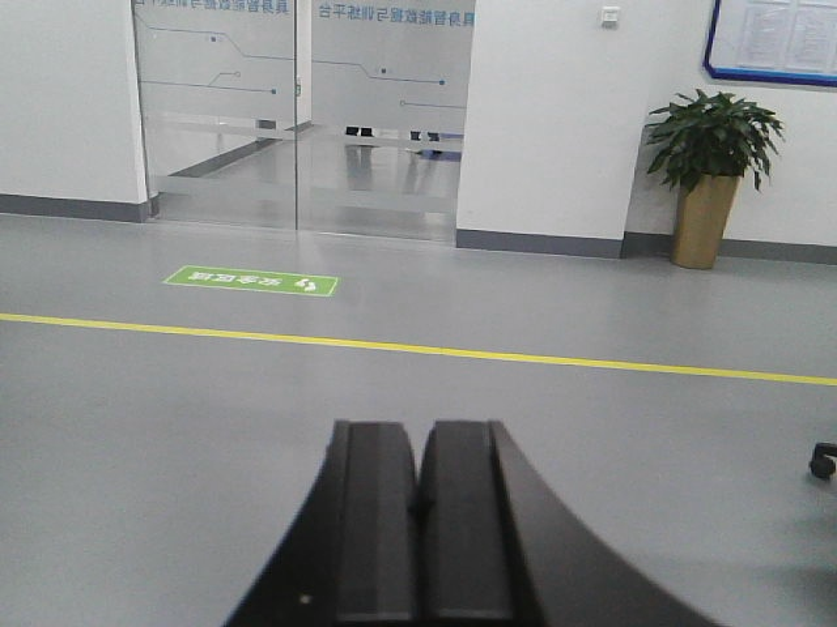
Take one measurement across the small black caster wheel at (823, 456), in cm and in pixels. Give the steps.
True span ≈ 9.9 cm
Edges: (823, 443), (823, 480)
Apparent span = 480 - 443 = 37 px
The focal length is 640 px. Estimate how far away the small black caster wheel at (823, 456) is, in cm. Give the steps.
Depth = focal length * true span / apparent span = 640 * 9.9 / 37 = 171.2 cm
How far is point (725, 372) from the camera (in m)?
2.246
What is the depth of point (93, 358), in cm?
211.2
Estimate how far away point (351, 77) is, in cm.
337.4
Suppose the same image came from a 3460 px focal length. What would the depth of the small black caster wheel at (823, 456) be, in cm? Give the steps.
Depth = focal length * true span / apparent span = 3460 * 9.9 / 37 = 925.8 cm
